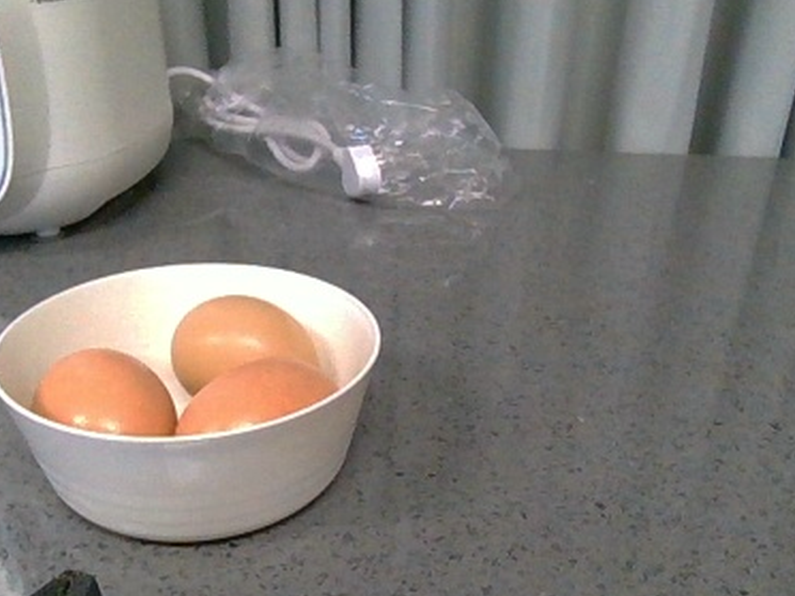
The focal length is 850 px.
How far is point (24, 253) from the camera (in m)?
0.446
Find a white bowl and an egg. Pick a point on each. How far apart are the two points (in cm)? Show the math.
White bowl: pixel (219, 483), depth ≈ 23.0 cm
Egg: pixel (99, 387), depth ≈ 24.9 cm
Offset in the image plane ≈ 4.7 cm
Depth offset = 24.9 − 23.0 = 1.9 cm
Distance = √(offset in the image plane² + depth offset²) = √(4.7² + 1.9²) = 5.1 cm
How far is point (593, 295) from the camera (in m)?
0.416
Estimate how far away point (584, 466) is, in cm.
29.0
